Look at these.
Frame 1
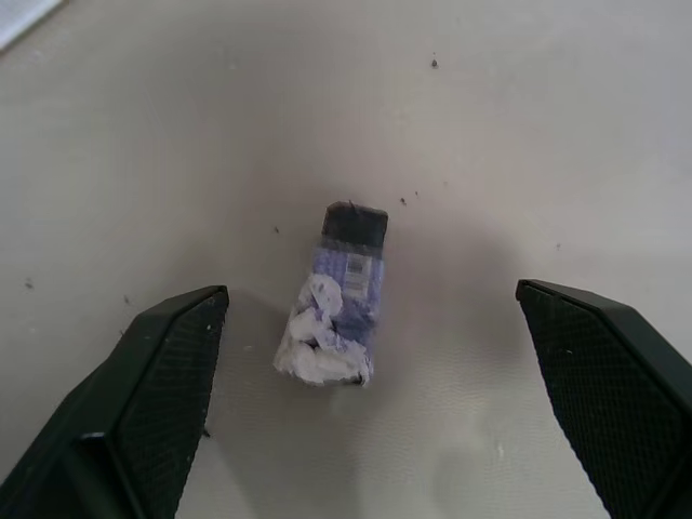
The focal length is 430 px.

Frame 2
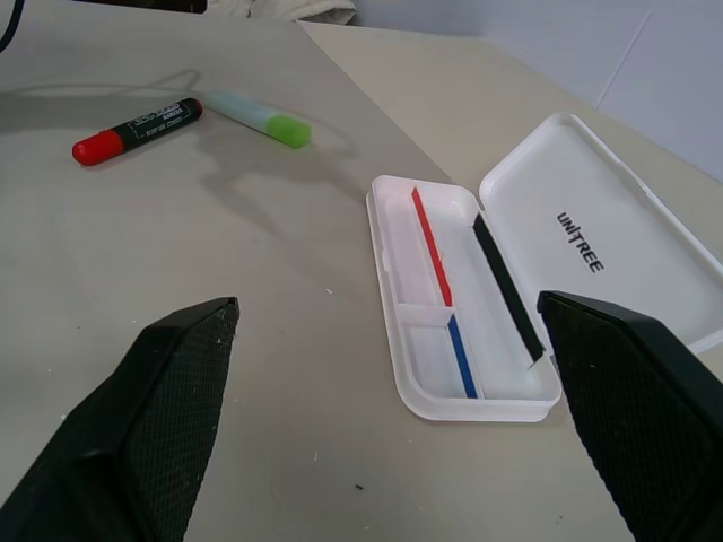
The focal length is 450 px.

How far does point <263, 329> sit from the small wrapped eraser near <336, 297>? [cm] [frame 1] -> 2.2
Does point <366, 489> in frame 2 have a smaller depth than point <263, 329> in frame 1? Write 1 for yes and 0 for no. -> 0
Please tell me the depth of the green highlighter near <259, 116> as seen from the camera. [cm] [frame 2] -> 37.3
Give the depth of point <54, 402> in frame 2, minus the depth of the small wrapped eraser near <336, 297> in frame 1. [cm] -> 9.6
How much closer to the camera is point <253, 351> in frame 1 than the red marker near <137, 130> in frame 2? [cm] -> 22.4
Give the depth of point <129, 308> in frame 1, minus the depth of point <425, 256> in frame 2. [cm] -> -21.1
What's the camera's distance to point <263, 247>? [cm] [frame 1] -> 10.7
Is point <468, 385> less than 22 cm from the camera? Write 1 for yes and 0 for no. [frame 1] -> 1
